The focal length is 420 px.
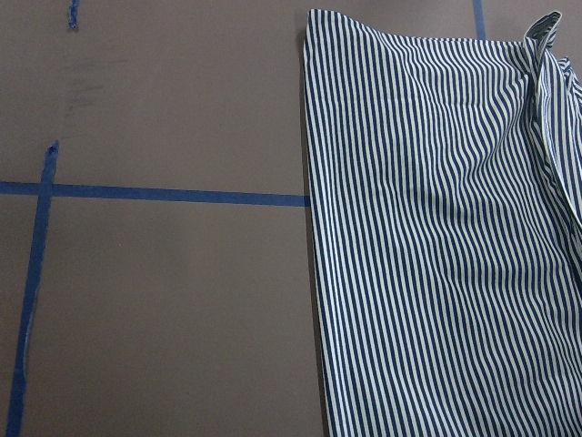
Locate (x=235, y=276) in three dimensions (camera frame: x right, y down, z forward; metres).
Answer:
(-0.046, 0.045, 0.346)

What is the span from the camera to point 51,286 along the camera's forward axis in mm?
323

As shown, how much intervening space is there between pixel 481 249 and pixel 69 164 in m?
0.36

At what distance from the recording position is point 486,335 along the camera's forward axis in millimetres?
365

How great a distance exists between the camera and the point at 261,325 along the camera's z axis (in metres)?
0.34

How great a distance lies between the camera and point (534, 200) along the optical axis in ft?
1.31

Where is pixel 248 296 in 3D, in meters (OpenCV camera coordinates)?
(-0.035, 0.061, 0.344)

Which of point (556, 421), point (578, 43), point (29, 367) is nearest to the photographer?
point (29, 367)

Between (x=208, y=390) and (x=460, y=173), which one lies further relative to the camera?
(x=460, y=173)

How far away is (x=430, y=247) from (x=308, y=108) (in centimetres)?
16.6

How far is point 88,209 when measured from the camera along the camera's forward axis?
34.0cm

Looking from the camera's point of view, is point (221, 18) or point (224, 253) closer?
point (224, 253)

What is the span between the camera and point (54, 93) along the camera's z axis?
0.36 meters

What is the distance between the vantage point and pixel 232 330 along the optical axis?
0.34m

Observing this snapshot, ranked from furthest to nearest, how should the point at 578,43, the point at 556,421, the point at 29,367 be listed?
the point at 578,43
the point at 556,421
the point at 29,367

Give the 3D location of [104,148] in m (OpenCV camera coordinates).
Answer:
(-0.156, -0.060, 0.353)

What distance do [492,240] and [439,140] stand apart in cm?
10.4

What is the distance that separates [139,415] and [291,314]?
0.14m

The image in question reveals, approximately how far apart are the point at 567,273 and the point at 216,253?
31.7 centimetres

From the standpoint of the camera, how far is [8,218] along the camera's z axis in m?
0.33

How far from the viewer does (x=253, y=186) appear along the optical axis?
0.36 m

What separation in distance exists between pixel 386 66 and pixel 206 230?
23.3 cm

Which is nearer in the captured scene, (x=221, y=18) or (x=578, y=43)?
(x=221, y=18)
